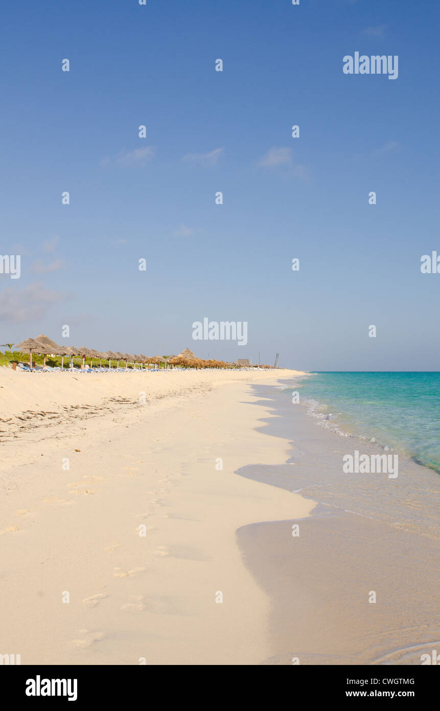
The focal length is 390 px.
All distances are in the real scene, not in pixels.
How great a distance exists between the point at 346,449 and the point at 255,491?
5.48 meters

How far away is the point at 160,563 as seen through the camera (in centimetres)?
427

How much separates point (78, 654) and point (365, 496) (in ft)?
18.9

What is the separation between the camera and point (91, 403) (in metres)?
20.1

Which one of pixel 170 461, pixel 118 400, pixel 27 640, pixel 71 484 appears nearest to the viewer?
pixel 27 640

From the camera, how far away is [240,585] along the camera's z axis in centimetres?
396

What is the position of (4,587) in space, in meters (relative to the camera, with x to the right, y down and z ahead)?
(-1.99, 2.15, 3.61)

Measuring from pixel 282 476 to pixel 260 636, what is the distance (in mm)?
5385

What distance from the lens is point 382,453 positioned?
11.3 m

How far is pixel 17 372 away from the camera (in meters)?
23.4

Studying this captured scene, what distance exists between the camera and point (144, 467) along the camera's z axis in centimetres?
824

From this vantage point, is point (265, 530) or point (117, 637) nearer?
point (117, 637)

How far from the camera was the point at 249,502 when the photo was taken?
260 inches

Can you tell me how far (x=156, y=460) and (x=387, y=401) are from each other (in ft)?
89.0

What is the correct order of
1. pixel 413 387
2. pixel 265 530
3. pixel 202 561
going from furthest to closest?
pixel 413 387 > pixel 265 530 > pixel 202 561

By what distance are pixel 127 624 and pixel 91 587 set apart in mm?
680

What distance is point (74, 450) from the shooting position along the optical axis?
9.38 meters

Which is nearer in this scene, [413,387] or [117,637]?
[117,637]

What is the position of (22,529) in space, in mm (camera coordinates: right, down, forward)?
(-2476, 2172, 4891)

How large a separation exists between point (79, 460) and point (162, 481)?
2.28 metres

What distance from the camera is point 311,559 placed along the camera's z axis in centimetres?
464

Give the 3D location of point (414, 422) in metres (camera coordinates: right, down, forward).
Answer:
(9.17, 3.17, 18.44)
